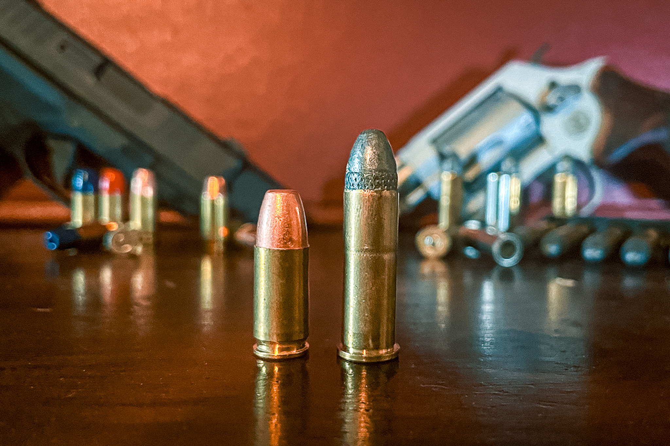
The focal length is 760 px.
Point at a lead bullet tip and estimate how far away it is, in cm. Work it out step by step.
Pixel: (371, 163)
Edge pixels: (371, 189), (372, 129)
Size in pixels = sqrt((372 - 371)^2 + (189 - 129)^2) = 60 px
Actual size: about 1.2 cm
Depth = focal length * actual size / size in pixels = 760 * 1.2 / 60 = 15.2 cm
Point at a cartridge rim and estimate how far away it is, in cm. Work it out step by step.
Pixel: (368, 354)
Edge pixels: (338, 354), (397, 354)
Size in pixels = 397 - 338 = 59 px
Actual size: about 1.2 cm
Depth = focal length * actual size / size in pixels = 760 * 1.2 / 59 = 15.5 cm
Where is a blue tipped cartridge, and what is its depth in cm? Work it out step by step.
Pixel: (75, 237)
Edge pixels: (44, 240), (106, 232)
Size in pixels = sqrt((106 - 44)^2 + (240 - 232)^2) = 63 px
Actual size: about 2.5 cm
Depth = focal length * actual size / size in pixels = 760 * 2.5 / 63 = 30.2 cm
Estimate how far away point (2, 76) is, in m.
0.35
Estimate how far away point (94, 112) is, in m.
0.36
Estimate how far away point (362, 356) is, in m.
0.15
